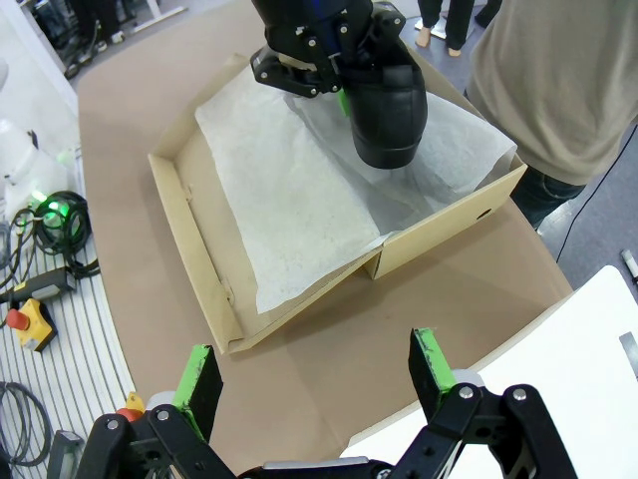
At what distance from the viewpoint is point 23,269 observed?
61.9 centimetres

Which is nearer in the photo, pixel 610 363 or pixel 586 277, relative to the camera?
pixel 610 363

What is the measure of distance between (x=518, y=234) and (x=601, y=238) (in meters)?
1.376

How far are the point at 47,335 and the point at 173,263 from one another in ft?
1.249

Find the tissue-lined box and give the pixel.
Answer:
(449, 226)

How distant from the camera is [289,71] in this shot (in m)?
0.261

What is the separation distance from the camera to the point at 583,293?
28.9 cm

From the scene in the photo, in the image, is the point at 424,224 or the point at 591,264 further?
the point at 591,264

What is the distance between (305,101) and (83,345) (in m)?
0.592

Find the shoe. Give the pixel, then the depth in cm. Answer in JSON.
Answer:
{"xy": [388, 109], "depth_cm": 26.6}

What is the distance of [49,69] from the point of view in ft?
4.225

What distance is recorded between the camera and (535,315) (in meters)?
0.418

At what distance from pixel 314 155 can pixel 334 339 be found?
22.0cm

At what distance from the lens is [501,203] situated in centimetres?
45.3

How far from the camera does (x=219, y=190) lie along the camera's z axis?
1.618 ft

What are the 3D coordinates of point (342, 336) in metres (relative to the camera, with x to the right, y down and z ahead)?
(0.029, 0.110, 0.430)

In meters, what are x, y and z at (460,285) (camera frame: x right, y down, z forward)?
(0.184, 0.051, 0.443)

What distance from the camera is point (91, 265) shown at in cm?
62.9

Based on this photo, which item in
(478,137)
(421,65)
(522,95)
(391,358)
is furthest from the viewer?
(522,95)
